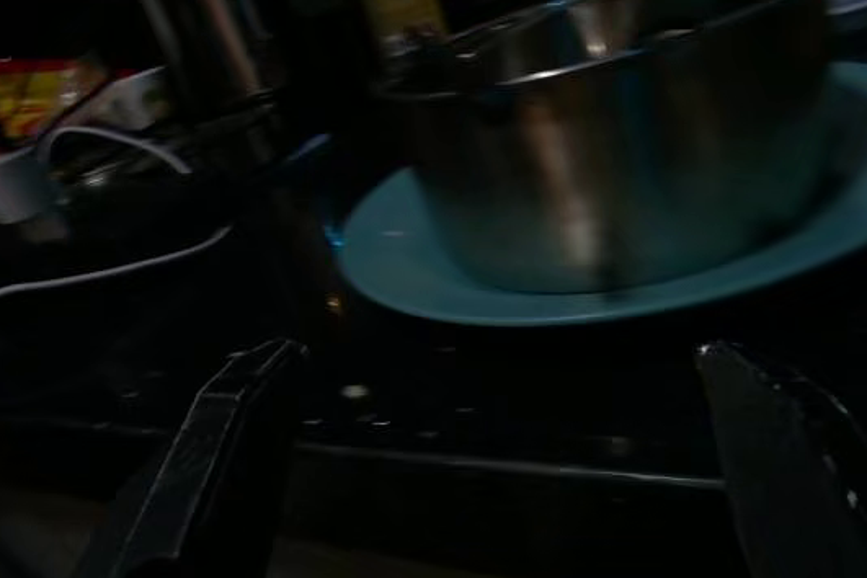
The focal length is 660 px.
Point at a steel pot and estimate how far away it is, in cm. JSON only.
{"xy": [616, 136], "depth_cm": 16.8}
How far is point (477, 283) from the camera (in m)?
0.219
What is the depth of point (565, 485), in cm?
14.7
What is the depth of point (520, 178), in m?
0.182
